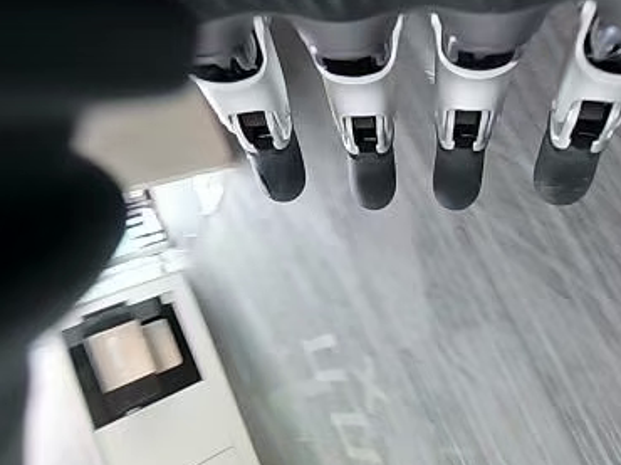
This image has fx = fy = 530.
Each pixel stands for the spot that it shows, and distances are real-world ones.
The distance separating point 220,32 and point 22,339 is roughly 6 centimetres.
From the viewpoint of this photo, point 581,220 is 63 centimetres away.
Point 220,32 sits 10 centimetres from the camera.
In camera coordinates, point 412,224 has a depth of 91 centimetres.
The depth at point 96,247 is 7 centimetres.
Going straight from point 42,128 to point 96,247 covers 2 centimetres.
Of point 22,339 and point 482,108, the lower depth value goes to point 22,339.
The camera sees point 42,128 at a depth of 6 centimetres.
